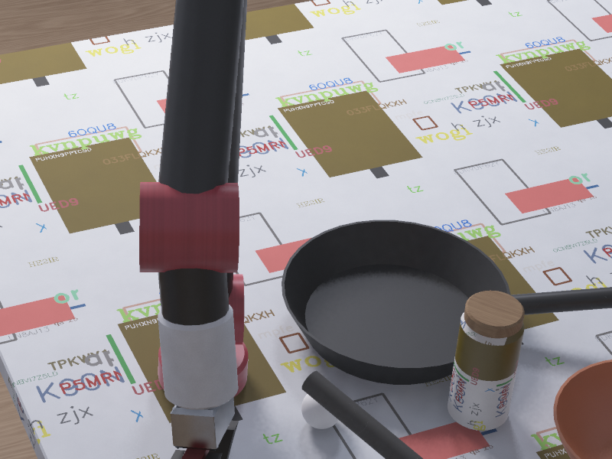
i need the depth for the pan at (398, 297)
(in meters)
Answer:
The pan at (398, 297) sits about 1.77 m away.
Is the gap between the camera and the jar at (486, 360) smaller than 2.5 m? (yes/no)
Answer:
Yes
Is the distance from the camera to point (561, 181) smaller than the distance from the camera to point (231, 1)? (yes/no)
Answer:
No
